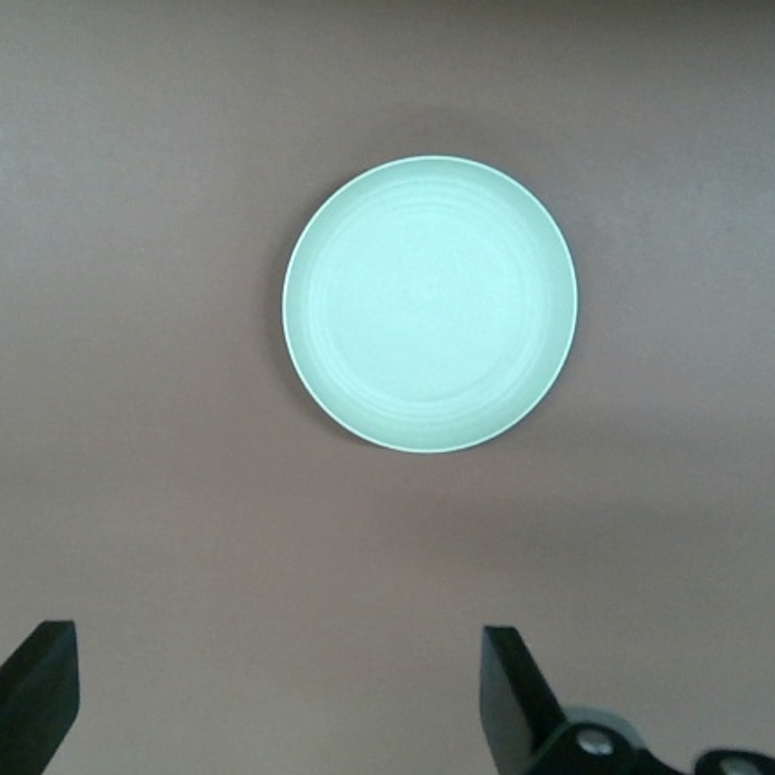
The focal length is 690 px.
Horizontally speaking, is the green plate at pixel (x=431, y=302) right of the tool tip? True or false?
true
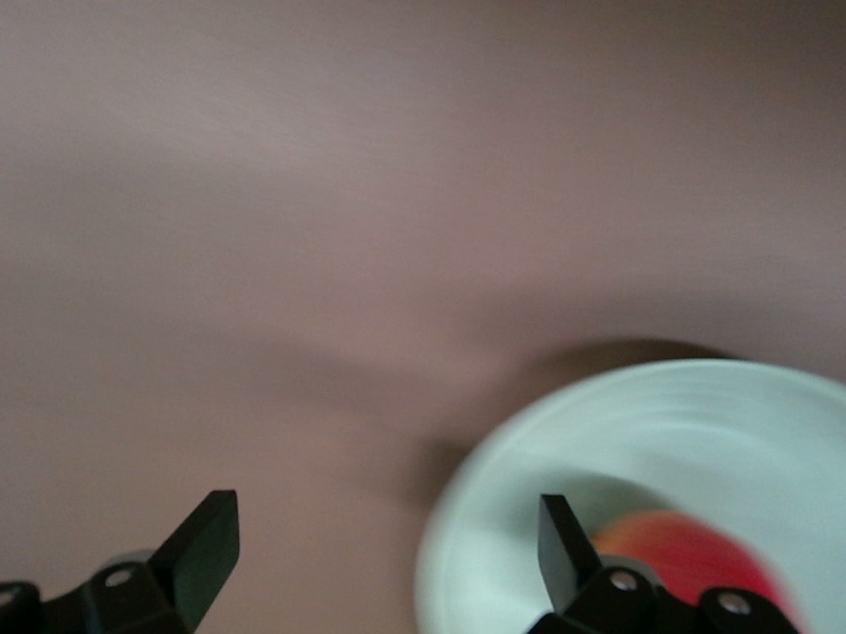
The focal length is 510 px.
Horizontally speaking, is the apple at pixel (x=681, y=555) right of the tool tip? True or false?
true
